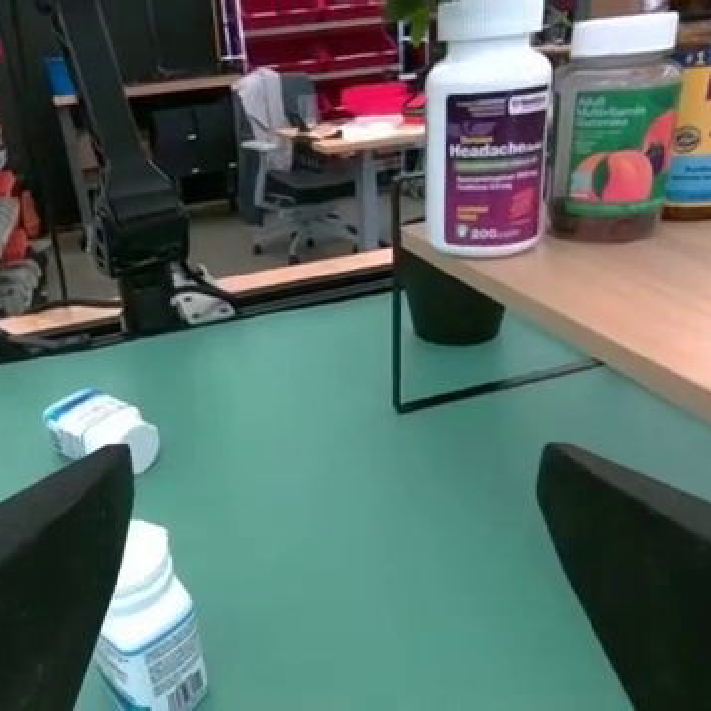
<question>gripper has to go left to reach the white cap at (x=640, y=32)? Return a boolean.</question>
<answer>False</answer>
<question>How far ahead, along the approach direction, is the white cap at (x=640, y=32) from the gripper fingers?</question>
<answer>Approx. 26.1 cm.</answer>
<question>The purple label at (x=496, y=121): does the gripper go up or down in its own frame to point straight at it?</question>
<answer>Up.</answer>
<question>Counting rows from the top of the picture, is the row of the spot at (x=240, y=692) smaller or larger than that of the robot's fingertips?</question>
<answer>Larger.</answer>
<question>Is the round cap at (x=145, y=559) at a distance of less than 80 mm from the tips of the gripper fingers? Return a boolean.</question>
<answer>False</answer>
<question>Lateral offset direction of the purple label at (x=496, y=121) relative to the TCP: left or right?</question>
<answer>Right.</answer>
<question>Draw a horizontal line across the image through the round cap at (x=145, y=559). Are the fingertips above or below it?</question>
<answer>Above.</answer>
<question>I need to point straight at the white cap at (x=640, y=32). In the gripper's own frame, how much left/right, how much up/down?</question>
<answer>Right by 17.4 cm, up by 9.7 cm.</answer>
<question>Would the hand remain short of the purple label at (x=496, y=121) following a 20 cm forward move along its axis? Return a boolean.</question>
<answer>True</answer>
